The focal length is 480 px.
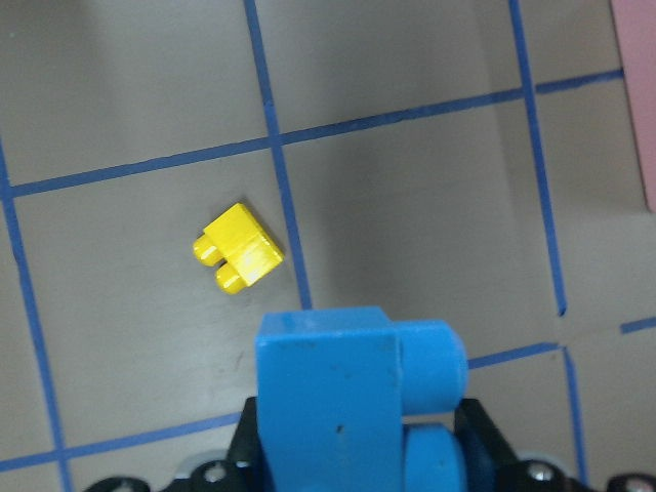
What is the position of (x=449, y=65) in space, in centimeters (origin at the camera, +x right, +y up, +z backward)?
(11.2, 17.3, -44.9)

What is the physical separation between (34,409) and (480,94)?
0.50 metres

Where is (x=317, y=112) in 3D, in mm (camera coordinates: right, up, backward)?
(-12, 125, -439)

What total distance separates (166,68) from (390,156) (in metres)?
0.22

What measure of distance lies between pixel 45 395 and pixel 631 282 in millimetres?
568

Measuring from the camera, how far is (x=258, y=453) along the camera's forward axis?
0.13m

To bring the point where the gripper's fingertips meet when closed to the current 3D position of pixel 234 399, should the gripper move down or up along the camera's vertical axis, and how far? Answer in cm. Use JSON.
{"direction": "down", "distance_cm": 8.3}

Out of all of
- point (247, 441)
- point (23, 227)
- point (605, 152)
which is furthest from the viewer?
point (605, 152)

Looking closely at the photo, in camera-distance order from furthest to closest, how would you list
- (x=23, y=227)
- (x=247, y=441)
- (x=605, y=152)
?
(x=605, y=152) > (x=23, y=227) > (x=247, y=441)

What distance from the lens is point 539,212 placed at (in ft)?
1.52

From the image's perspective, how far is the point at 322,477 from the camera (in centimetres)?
12.7

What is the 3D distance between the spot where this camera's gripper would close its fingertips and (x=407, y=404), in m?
0.03

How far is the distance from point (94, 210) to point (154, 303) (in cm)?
9.8

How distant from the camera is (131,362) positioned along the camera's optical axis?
1.413ft

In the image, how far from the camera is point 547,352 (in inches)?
18.54

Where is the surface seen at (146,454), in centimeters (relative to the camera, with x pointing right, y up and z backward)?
(-16.9, -19.0, -43.5)

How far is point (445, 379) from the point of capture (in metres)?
0.14

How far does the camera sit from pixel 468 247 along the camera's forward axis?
45.9 cm

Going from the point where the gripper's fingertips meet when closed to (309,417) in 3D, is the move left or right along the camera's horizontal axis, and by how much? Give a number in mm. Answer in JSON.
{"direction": "left", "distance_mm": 18}

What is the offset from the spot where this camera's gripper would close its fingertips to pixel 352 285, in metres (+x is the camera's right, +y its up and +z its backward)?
(0.008, 0.022, -0.289)

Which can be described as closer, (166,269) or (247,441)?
(247,441)

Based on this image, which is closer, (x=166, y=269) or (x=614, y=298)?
(x=166, y=269)

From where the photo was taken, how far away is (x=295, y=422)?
0.12 m

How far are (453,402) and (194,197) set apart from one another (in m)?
0.35

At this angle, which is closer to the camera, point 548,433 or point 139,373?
point 139,373

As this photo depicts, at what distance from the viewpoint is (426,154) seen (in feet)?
1.48

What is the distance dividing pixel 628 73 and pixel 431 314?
0.31 metres
